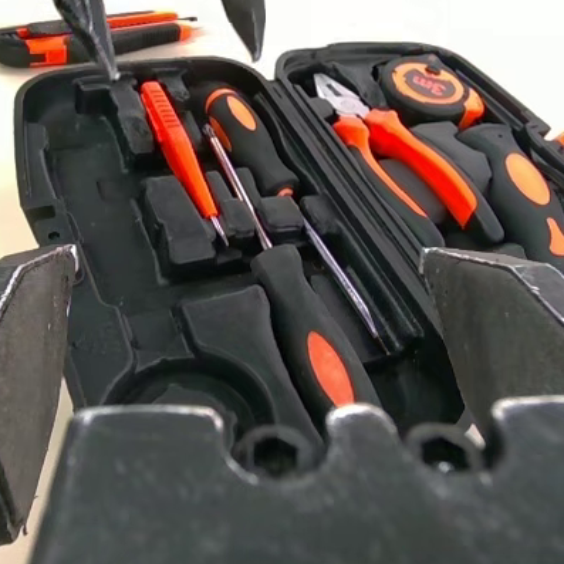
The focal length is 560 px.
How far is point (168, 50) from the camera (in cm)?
38.4
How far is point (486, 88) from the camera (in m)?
0.349
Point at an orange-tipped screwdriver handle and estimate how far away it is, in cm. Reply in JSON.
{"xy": [392, 139], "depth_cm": 29.9}
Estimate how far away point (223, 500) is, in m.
0.043
